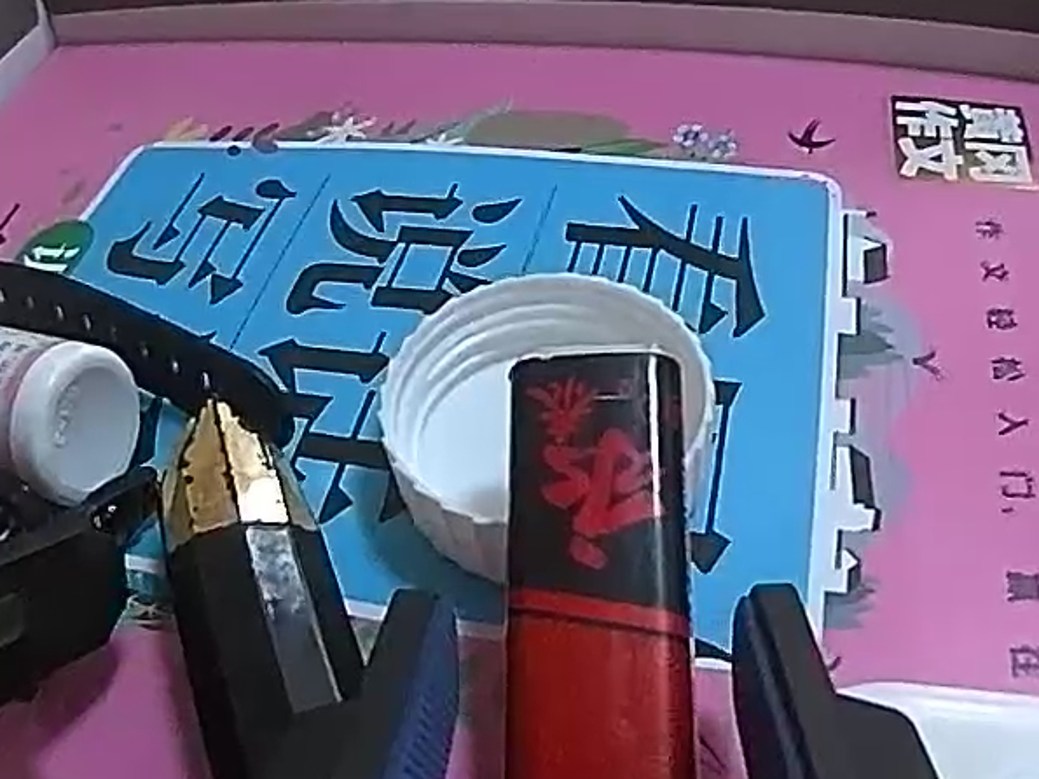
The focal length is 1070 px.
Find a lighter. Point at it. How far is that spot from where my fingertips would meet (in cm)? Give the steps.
Where the fingertips would meet: at (612, 640), depth ≈ 12.9 cm
Lighter: at (601, 661), depth ≈ 12.3 cm
Forward = object depth - fingertip depth = 12.3 - 12.9 = -0.6 cm
Right of the fingertips ≈ -0.1 cm
Down from the fingertips ≈ 0.1 cm
Distance = √(forward² + right² + down²) = √((-0.6)² + (-0.1)² + 0.1²) = 0.6 cm
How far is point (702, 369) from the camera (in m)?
0.162
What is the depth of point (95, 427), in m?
0.160
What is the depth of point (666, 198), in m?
0.219
